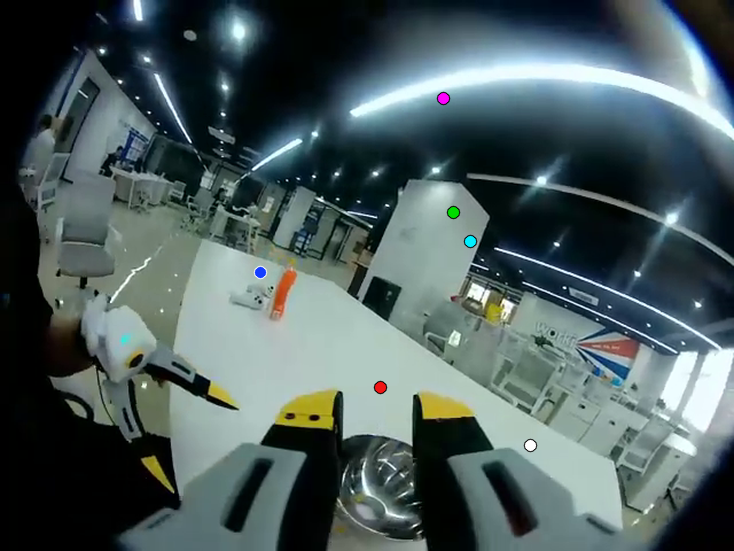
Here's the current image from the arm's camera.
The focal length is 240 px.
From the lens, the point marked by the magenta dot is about 1.91 m away.
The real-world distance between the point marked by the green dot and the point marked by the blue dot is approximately 2.63 m.
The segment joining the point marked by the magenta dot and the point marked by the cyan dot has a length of 2.22 m.
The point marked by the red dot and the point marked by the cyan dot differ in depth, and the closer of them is the point marked by the red dot.
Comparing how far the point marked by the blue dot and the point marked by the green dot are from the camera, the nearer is the point marked by the blue dot.
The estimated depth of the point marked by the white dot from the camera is 0.54 m.
